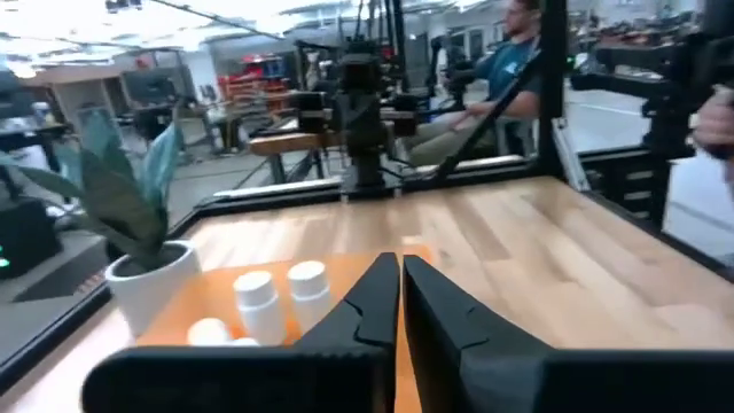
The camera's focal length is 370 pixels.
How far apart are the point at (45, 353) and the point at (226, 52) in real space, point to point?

approx. 454 centimetres

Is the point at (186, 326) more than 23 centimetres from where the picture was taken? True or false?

true

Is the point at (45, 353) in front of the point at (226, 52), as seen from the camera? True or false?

true

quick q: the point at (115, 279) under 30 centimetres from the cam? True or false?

false

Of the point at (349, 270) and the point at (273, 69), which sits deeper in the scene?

the point at (273, 69)

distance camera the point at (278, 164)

approx. 169 centimetres

